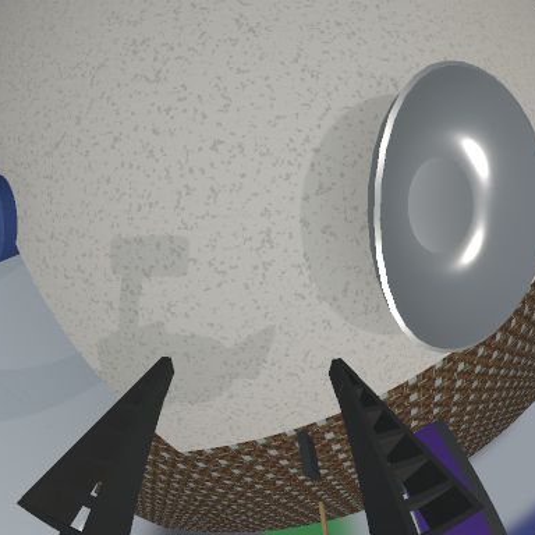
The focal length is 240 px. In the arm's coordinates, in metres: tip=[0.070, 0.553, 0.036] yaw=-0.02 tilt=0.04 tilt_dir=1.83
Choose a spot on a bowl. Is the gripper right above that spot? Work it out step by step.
Bowl: at (456, 206)
Going straight down, the gripper lands at: (253, 305)
Error right in the picture ~ 0.154 m
Error up in the picture ~ 0.079 m
Picture right, in the arm's axes = (cos(yaw), sin(yaw)) = (cos(-0.02), sin(-0.02)) = (1.000, -0.020)
Picture up, in the arm's axes = (-sin(yaw), cos(yaw)) = (0.020, 1.000)
Move = error right * picture right + error up * picture up = 0.154 * (1.000, -0.020) + 0.079 * (0.020, 1.000) = (0.156, 0.076) m
Target = tip + move = (0.070, 0.553) + (0.156, 0.076) = (0.226, 0.629) m
Length of the move = sqrt(0.156**2 + 0.076**2) = 0.174 m
Lined up (within 0.02 m)? 0.174 >= 0.02, so no
